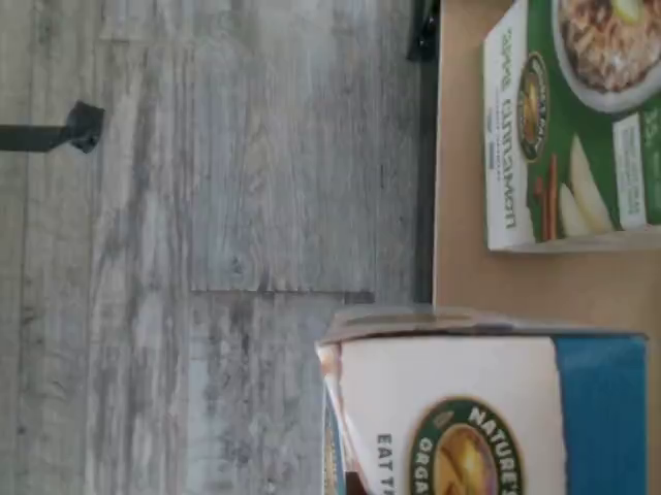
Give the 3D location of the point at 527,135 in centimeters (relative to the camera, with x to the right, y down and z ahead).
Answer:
(9.0, -5.9, 29.9)

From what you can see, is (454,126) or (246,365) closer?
(454,126)

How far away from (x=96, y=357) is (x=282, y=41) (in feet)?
0.863

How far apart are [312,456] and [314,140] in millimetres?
228

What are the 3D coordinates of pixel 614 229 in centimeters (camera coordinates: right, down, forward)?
(10.0, -1.1, 22.7)

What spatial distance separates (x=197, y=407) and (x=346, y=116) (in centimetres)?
23.6

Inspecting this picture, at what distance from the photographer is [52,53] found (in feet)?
1.482

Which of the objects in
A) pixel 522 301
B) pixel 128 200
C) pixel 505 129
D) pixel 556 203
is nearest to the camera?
pixel 556 203

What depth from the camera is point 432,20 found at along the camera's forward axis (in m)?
0.395

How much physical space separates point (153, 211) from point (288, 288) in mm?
111

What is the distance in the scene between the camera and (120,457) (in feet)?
1.439

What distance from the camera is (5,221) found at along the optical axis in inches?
17.51

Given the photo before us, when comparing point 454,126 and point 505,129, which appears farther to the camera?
point 454,126

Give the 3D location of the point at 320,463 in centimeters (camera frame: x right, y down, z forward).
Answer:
(-1.3, 14.6, 44.5)

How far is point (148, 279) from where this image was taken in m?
0.445

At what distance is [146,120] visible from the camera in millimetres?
451

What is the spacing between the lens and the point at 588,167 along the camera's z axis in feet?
0.792

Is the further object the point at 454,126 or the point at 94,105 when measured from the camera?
the point at 94,105

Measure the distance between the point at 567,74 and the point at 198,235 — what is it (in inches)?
10.99

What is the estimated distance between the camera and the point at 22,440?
43.8 centimetres

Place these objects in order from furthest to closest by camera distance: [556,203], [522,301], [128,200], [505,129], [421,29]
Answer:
[128,200] → [421,29] → [522,301] → [505,129] → [556,203]

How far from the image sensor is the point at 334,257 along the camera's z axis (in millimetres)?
452

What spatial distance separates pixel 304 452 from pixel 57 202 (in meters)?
0.250
